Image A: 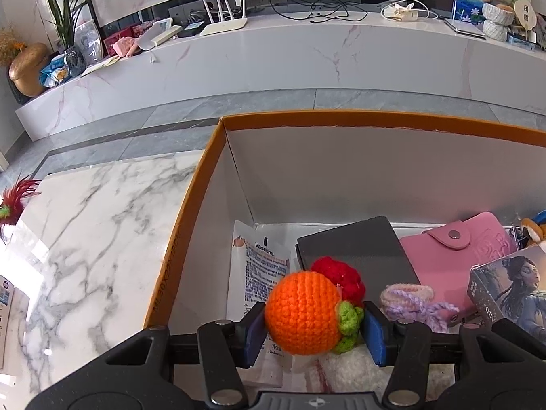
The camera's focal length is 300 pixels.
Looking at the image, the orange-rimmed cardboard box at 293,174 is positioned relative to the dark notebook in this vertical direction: up.
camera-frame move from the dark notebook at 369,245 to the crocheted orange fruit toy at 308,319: 1.6 inches to the left, 1.1 inches down and 3.5 inches back
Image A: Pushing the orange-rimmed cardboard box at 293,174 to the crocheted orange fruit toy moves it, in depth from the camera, closer
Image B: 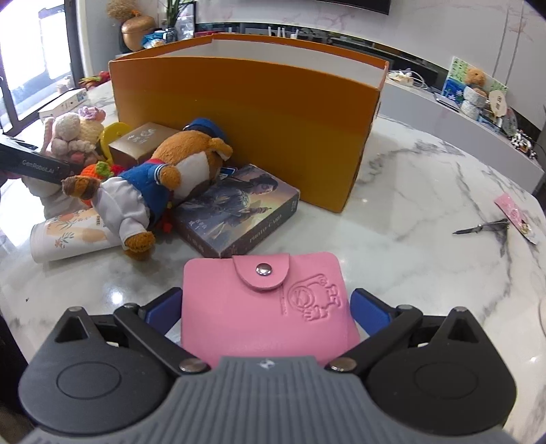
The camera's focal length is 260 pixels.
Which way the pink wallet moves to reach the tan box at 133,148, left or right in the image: left.
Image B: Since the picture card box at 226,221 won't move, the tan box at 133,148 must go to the right in the image to meet it.
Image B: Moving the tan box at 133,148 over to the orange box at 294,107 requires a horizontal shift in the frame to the right.
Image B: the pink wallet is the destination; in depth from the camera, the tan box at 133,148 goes closer
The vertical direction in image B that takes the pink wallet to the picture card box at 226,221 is up.
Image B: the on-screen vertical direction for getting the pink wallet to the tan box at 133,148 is up
